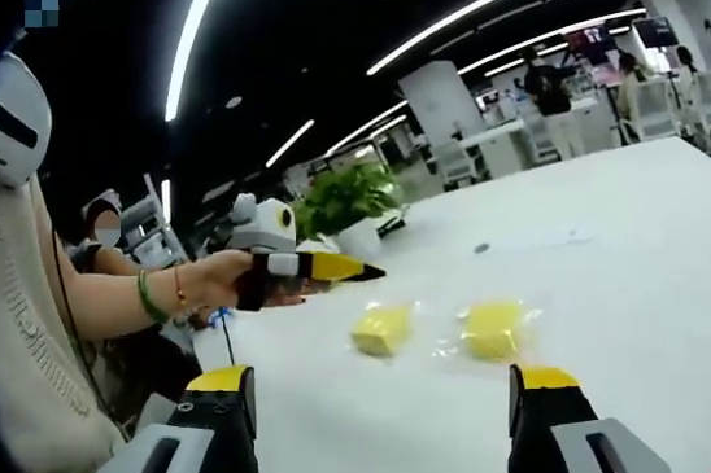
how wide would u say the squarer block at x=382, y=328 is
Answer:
10.2 centimetres
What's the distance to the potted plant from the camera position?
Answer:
84.1 centimetres
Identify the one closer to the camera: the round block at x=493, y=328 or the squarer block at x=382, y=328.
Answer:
the round block
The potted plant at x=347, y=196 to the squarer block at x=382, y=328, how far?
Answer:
51.7 centimetres
